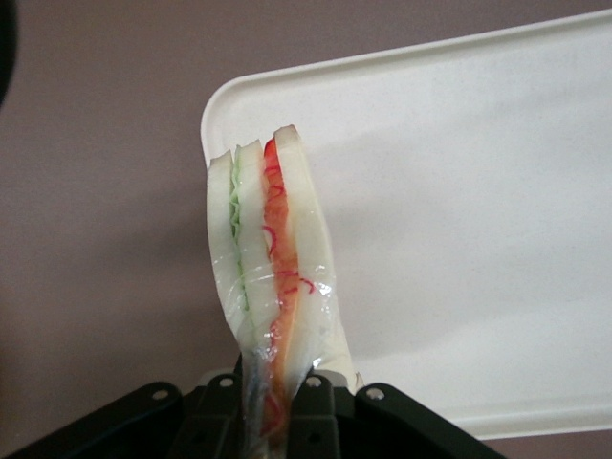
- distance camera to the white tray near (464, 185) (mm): 239
